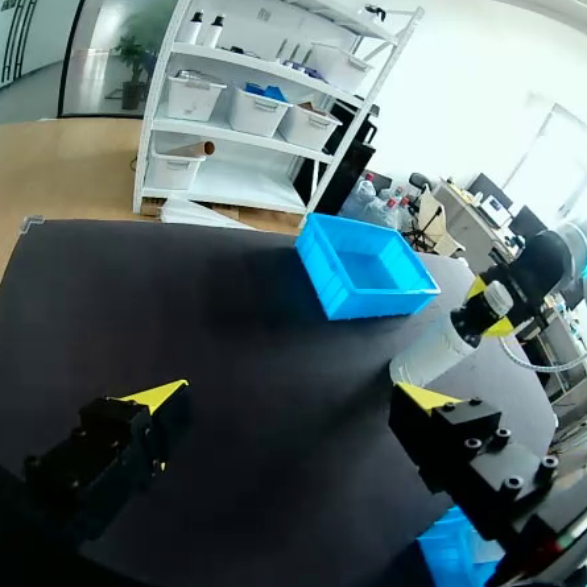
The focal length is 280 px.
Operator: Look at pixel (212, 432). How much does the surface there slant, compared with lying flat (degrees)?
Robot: about 0°
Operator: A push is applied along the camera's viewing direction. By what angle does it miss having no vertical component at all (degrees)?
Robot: about 42°
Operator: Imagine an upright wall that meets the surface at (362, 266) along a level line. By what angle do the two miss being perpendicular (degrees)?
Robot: about 1°
